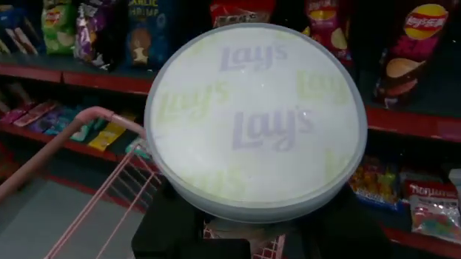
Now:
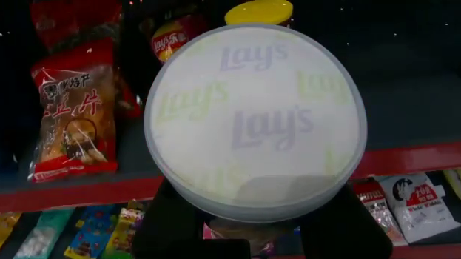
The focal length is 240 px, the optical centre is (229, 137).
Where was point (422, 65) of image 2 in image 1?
out of view
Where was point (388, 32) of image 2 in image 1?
out of view
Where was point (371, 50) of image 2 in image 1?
out of view
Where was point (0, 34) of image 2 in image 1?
out of view
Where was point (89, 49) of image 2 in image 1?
out of view
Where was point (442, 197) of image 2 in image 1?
out of view
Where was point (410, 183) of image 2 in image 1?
out of view
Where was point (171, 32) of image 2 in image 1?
out of view
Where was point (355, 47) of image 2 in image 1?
out of view
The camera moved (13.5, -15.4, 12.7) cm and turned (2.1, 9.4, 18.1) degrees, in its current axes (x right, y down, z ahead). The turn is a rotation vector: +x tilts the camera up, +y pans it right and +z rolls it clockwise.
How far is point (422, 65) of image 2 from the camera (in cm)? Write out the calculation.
Match in image 1: out of view, so can't triangulate
Estimated depth ≈ 43.4 cm
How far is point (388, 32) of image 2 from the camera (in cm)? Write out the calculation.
Match in image 1: out of view, so can't triangulate
Estimated depth ≈ 51.1 cm
